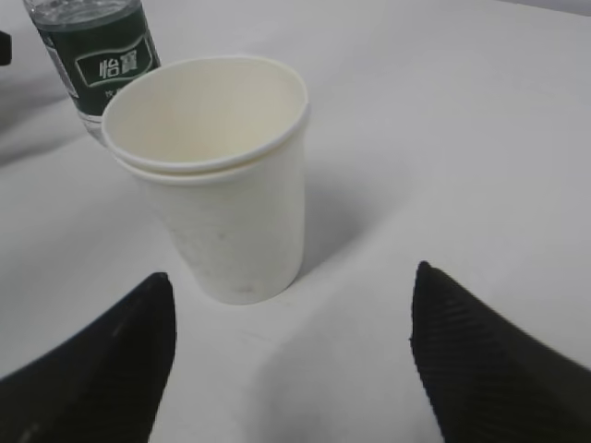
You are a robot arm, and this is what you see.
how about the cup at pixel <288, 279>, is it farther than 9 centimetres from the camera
Yes.
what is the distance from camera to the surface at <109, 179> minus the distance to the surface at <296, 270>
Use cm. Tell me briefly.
7.5 centimetres farther.
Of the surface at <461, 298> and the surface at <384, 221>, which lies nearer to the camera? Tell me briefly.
The surface at <461, 298> is the nearer one.
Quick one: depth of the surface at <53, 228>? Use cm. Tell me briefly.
I'd say 25.6 centimetres.
